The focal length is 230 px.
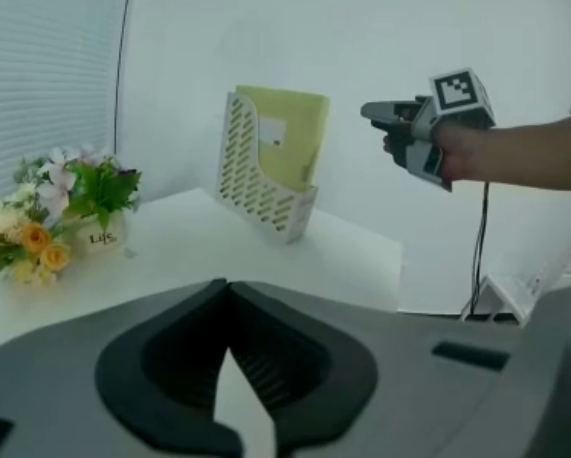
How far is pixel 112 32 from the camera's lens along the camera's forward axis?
431 millimetres

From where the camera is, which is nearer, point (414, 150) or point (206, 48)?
point (414, 150)

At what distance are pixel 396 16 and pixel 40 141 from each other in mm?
1382

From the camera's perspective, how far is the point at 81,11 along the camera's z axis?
0.289m

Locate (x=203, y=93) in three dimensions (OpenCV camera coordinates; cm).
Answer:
(-33.2, -56.9, 81.6)

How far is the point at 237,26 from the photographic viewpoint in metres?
0.693

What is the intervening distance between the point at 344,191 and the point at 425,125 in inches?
29.11

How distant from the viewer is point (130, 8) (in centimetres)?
43.0

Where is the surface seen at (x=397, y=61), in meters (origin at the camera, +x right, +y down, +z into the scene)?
(0.507, -0.649, 0.784)

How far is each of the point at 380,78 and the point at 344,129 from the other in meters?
0.264

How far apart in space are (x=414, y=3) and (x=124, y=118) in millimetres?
1312

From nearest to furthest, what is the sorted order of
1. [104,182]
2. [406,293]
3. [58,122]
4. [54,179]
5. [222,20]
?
1. [54,179]
2. [104,182]
3. [58,122]
4. [222,20]
5. [406,293]

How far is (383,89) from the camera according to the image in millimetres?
835

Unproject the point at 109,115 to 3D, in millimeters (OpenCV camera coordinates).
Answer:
(-616, -383, 586)

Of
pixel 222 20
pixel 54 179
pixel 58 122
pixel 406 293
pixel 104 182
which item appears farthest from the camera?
pixel 406 293

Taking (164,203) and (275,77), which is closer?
(164,203)

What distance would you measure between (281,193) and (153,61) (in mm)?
853

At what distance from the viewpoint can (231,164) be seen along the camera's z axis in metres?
0.589

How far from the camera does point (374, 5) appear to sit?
0.672 meters

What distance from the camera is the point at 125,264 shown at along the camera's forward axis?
35.1 cm

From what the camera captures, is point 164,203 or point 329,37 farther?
point 329,37

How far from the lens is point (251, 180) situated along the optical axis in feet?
1.865

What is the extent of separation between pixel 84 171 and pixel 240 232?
0.362 meters
